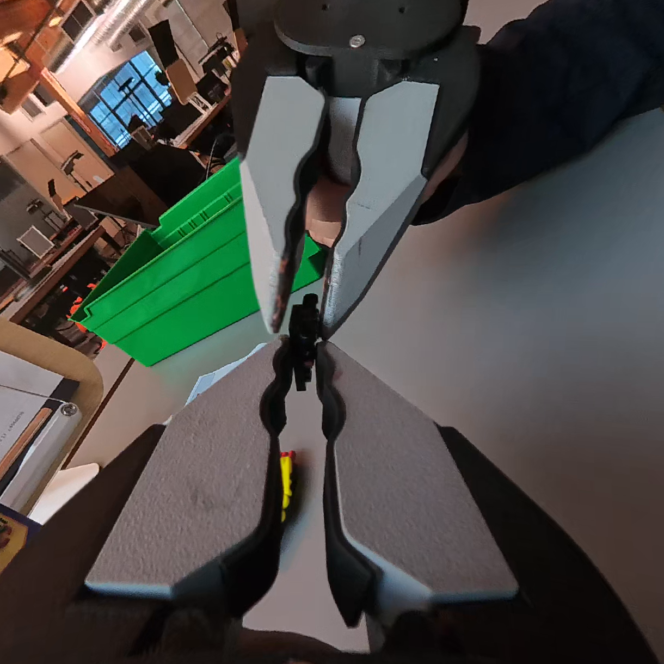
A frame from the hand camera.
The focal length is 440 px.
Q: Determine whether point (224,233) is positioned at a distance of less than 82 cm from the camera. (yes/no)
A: Yes.
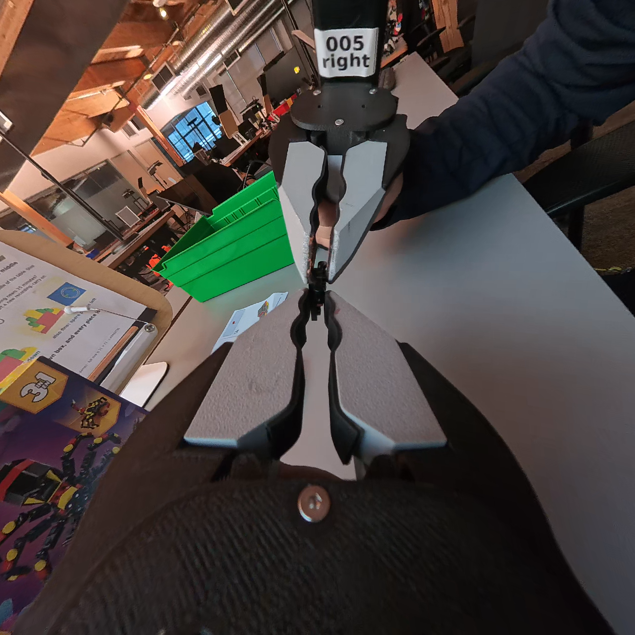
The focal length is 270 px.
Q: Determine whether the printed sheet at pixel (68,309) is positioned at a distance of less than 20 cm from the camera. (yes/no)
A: No.
